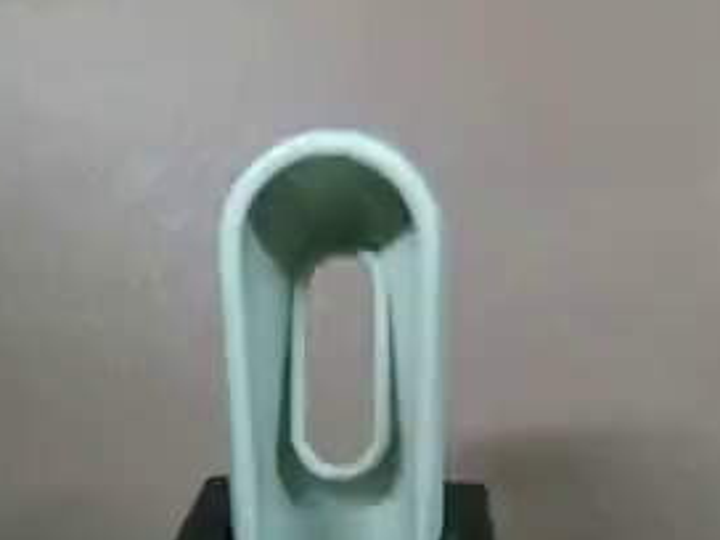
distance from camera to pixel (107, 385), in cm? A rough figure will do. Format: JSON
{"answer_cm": 25}

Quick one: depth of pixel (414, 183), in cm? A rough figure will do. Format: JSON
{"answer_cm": 14}

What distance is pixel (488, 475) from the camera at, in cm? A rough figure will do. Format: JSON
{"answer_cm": 23}

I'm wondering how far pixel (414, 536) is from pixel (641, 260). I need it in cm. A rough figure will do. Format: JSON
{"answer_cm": 12}

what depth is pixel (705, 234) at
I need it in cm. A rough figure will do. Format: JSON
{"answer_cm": 24}

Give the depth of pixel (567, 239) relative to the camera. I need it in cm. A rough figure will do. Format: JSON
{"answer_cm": 24}

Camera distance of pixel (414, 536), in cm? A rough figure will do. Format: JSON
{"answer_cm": 15}

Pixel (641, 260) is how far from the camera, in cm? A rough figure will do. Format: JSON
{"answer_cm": 24}

